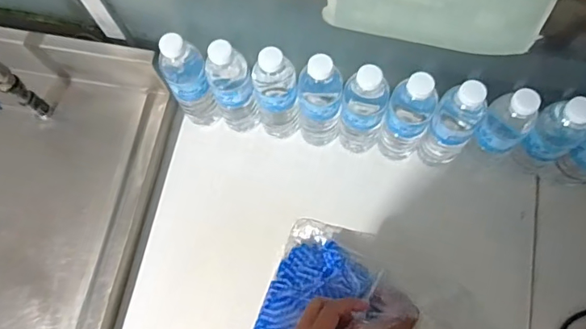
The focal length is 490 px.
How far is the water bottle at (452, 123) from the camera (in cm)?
68.0
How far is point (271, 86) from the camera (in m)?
0.672
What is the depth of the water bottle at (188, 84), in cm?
70.3
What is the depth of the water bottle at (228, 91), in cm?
71.2
